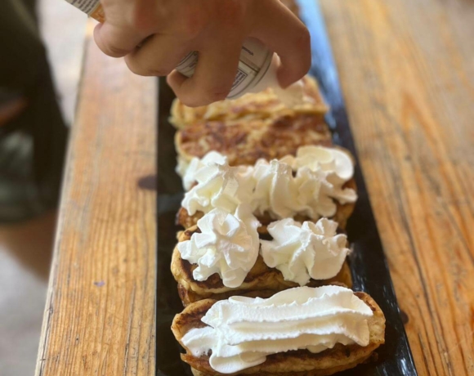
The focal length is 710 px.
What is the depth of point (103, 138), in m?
0.51
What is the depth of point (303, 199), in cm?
43.1
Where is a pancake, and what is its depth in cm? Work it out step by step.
Position in the image: (251, 284)
Endpoints: (174, 276), (351, 284)
Span in pixels = √((351 - 174)² + (284 - 276)²) = 177 px
True span ≈ 9.8 cm
Depth = focal length · true span / span in pixels = 710 · 9.8 / 177 = 39.3 cm
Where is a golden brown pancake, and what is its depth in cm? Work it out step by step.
Position in the image: (267, 220)
Endpoints: (177, 221), (354, 207)
Span in pixels = √((354 - 177)² + (221 - 207)²) = 178 px
True span ≈ 10.8 cm
Depth = focal length · true span / span in pixels = 710 · 10.8 / 178 = 43.1 cm
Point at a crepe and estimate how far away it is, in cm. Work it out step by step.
Position in the image: (249, 107)
Endpoints: (169, 118), (321, 99)
Span in pixels = √((321 - 169)² + (118 - 99)²) = 153 px
True span ≈ 11.0 cm
Depth = focal length · true span / span in pixels = 710 · 11.0 / 153 = 51.0 cm
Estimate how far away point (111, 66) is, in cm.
57.0
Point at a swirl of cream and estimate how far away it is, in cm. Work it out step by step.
Position in the image: (305, 249)
Endpoints: (261, 247), (347, 252)
Span in pixels = √((347 - 261)² + (252 - 247)²) = 86 px
True span ≈ 4.8 cm
Depth = focal length · true span / span in pixels = 710 · 4.8 / 86 = 39.6 cm
